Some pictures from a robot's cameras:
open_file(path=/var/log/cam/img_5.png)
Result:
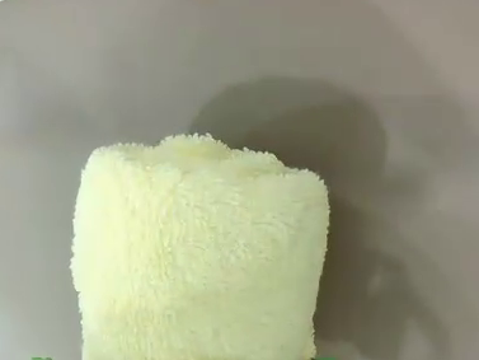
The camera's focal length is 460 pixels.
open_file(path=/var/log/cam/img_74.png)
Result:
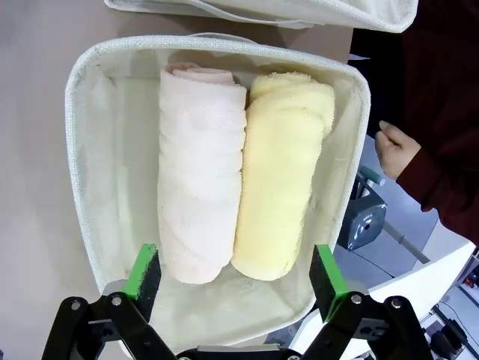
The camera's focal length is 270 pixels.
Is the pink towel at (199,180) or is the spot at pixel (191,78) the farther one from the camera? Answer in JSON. {"estimate": "pink towel at (199,180)"}
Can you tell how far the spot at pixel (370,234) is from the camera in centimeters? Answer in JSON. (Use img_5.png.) {"estimate_cm": 15.3}
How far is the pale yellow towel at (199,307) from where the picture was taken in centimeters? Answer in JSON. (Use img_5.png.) {"estimate_cm": 11.4}
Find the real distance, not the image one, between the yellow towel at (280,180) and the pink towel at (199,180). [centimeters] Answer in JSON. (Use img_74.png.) {"estimate_cm": 7.2}
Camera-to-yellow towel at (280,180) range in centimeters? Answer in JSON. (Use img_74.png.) {"estimate_cm": 23.6}
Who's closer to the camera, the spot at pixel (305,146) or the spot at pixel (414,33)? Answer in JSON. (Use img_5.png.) {"estimate": "spot at pixel (414,33)"}
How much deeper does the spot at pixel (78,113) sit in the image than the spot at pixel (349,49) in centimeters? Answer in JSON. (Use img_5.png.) {"estimate_cm": 6.8}
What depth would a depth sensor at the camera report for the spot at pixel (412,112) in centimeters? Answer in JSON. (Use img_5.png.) {"estimate_cm": 14.3}
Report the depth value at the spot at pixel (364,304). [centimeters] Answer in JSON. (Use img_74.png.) {"estimate_cm": 9.2}
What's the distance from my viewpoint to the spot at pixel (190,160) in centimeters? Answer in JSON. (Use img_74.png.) {"estimate_cm": 20.9}
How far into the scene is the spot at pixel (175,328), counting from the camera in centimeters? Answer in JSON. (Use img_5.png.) {"estimate_cm": 11.4}
